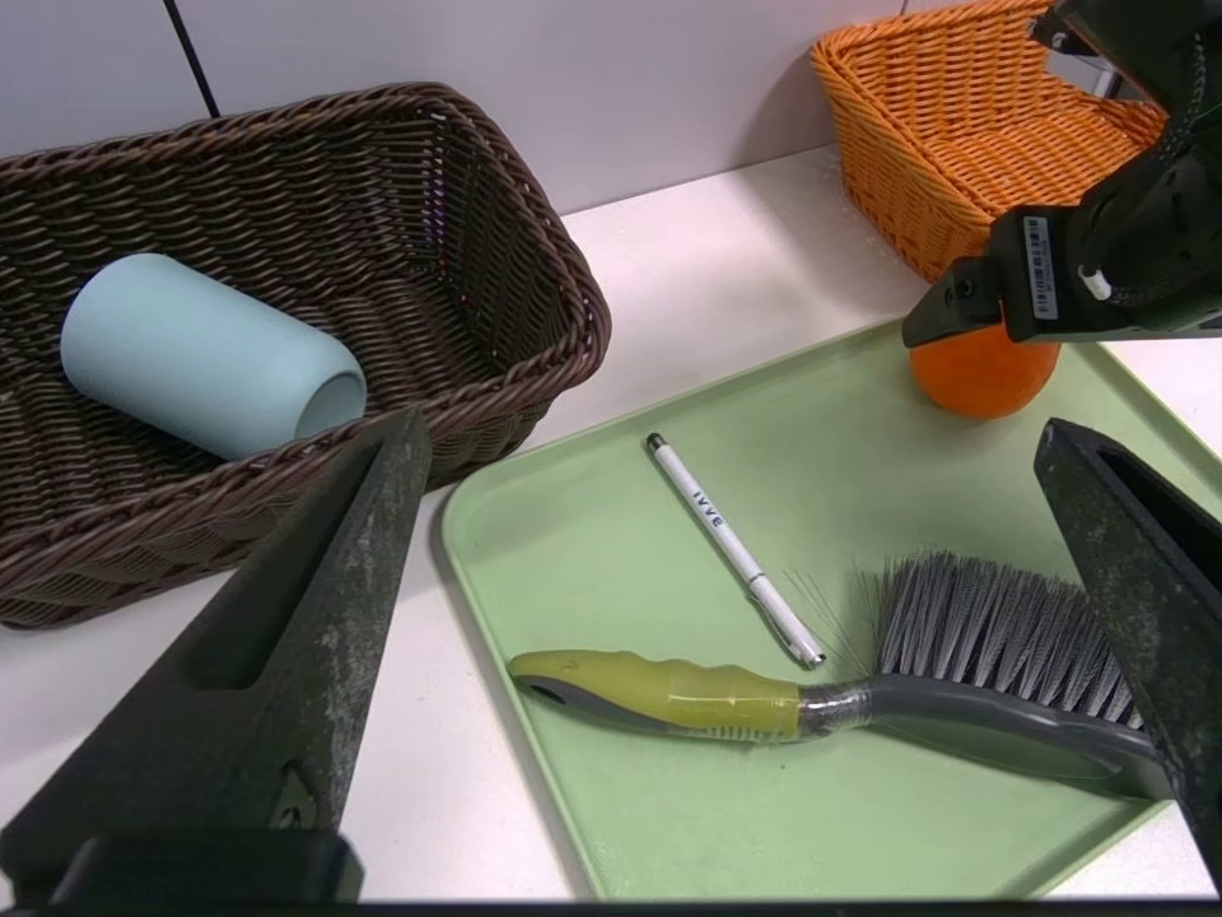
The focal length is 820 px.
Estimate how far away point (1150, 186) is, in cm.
27.2
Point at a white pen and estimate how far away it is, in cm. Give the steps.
Location: (789, 628)
Endpoints: (648, 437), (817, 665)
Apparent span = √((817 − 648)² + (665 − 437)²) = 284 px
Physical span ≈ 13.7 cm
Depth = focal length × physical span ÷ apparent span = 820 × 13.7 ÷ 284 = 39.6 cm
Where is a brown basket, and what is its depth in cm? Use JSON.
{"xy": [354, 201], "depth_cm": 41.8}
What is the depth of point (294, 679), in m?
0.076
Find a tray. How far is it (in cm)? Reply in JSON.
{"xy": [852, 475], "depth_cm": 41.8}
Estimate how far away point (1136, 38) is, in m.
0.232
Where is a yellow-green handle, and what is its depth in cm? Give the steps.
Location: (671, 696)
Endpoints: (511, 673), (798, 712)
Apparent span = √((798 − 511)² + (712 − 673)²) = 290 px
Physical span ≈ 11.4 cm
Depth = focal length × physical span ÷ apparent span = 820 × 11.4 ÷ 290 = 32.2 cm
